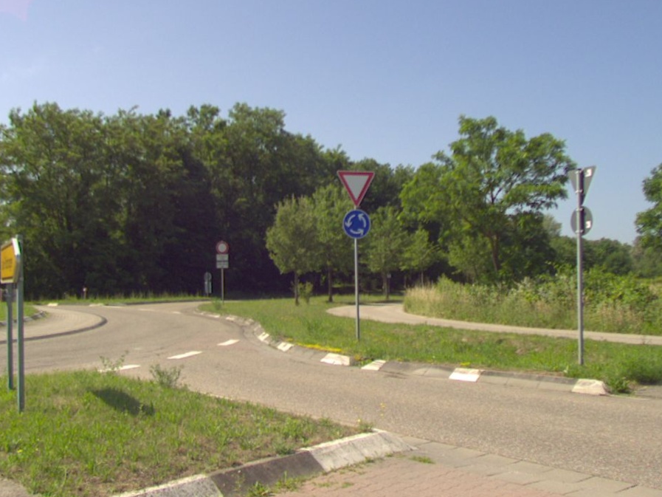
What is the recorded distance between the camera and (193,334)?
22374mm

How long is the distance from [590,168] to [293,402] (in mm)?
5270

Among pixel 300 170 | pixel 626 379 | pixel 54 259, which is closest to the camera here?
pixel 626 379

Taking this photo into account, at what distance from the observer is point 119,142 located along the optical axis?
52001mm

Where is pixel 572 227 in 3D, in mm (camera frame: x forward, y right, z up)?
(11135, 3462, 277)

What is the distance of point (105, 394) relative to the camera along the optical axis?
7860 millimetres

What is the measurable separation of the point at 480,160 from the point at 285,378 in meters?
15.5

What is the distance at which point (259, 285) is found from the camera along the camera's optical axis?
71.7 m

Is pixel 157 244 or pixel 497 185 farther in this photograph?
pixel 157 244

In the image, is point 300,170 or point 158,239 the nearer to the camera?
point 158,239

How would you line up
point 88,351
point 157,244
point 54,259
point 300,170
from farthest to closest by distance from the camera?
point 300,170 > point 157,244 > point 54,259 > point 88,351

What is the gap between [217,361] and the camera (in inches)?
575

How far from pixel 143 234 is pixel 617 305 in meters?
41.3

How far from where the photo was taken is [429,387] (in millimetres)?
10561

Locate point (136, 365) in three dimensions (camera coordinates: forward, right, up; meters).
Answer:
(13.73, -3.74, -2.18)

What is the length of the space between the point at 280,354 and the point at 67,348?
17.0ft

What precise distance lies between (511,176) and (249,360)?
13.6 m

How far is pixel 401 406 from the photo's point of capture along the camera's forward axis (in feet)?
29.0

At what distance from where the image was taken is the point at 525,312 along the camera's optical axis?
2181 cm

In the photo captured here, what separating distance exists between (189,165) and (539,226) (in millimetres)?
39175

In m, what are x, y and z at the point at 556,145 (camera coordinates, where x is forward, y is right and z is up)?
(23.87, 6.89, 3.07)

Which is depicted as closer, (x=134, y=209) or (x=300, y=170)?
(x=134, y=209)

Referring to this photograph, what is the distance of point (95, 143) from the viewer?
52350 millimetres
